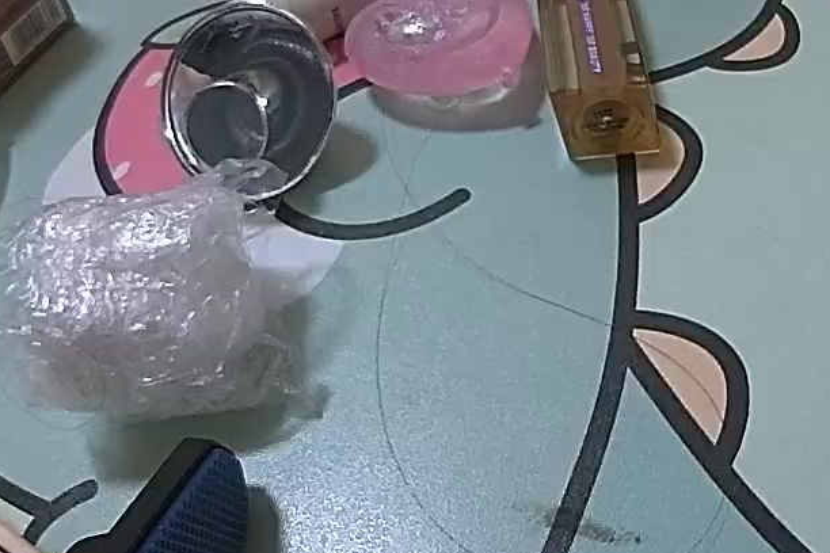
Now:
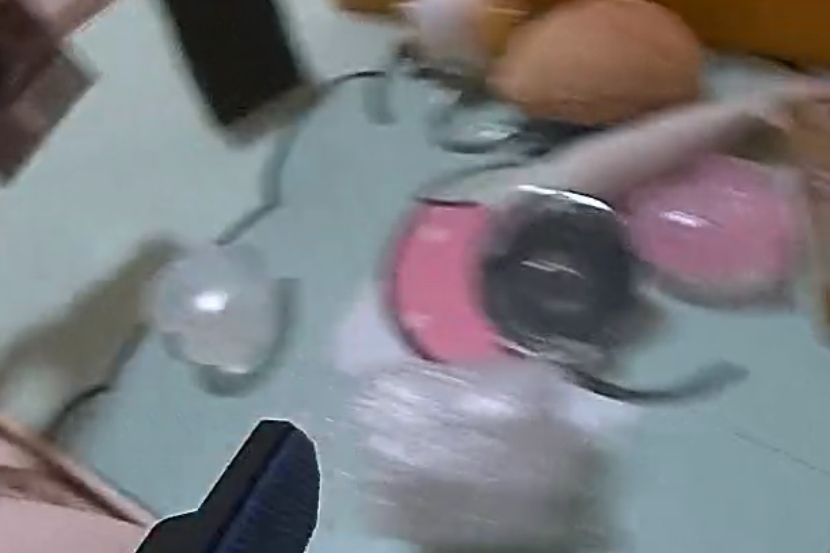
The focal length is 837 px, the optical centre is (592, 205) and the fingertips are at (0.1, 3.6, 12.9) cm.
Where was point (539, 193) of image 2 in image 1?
[232, 6]
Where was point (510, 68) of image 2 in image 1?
out of view
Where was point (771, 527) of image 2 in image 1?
[505, 380]
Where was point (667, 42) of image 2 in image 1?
out of view
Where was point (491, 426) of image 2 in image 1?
[148, 262]
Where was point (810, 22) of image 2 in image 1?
out of view
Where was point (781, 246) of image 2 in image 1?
[524, 56]
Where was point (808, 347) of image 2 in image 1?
[555, 168]
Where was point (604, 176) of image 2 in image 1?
out of view
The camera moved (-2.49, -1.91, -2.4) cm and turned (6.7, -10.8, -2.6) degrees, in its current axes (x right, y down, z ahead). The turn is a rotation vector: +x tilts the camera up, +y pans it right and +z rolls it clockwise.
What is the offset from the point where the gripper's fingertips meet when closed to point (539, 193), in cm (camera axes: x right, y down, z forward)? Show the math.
Same point in image 1: (232, 6)
Lens distortion: too large to triangulate
Depth ≈ 18.8 cm
Right of the camera = (x − centre x) × depth ÷ focal length = (539 − 592) × 18.8 ÷ 837 = -1.2 cm
Down from the camera = (y − centre y) × depth ÷ focal length = (193 − 205) × 18.8 ÷ 837 = -0.3 cm
Offset = (right, down, depth) − fingertips = (-1.2, -0.3, 18.8) − (0.1, 3.6, 12.9) = (-1.3, -3.9, 5.9) cm
Is that point where the fingertips would close? no
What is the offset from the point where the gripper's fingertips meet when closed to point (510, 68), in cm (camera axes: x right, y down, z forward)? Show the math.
Same point in image 1: out of view, so can't triangulate
Depth ≈ 22.6 cm
Right of the camera = (x − centre x) × depth ÷ focal length = (510 − 592) × 22.6 ÷ 837 = -2.2 cm
Down from the camera = (y − centre y) × depth ÷ focal length = (68 − 205) × 22.6 ÷ 837 = -3.7 cm
Offset = (right, down, depth) − fingertips = (-2.2, -3.7, 22.6) − (0.1, 3.6, 12.9) = (-2.3, -7.3, 9.7) cm
Is that point where the fingertips would close? no
